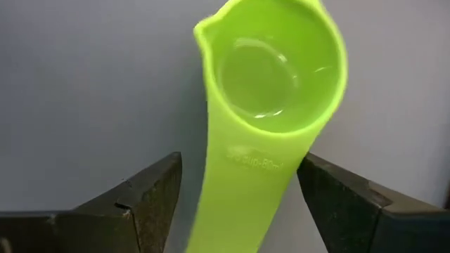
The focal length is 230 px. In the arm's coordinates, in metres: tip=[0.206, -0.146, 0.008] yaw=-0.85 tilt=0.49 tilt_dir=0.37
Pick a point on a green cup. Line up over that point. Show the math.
Green cup: pixel (271, 78)
Where the gripper would land: (244, 166)
Gap right in the picture ≈ 0.017 m
Gap up in the picture ≈ 0.047 m
Picture right, in the arm's axes = (cos(yaw), sin(yaw)) = (cos(-0.85), sin(-0.85)) = (0.660, -0.751)
Picture up, in the arm's axes = (-sin(yaw), cos(yaw)) = (0.751, 0.660)
Move = gap right × picture right + gap up × picture up = 0.017 × (0.660, -0.751) + 0.047 × (0.751, 0.660) = (0.047, 0.018) m
New position = tip + move = (0.206, -0.146) + (0.047, 0.018) = (0.253, -0.128) m
Distance to move = √(0.047² + 0.018²) = 0.050 m
Already lined up (within 0.02 m)? 0.050 ≥ 0.02, so no
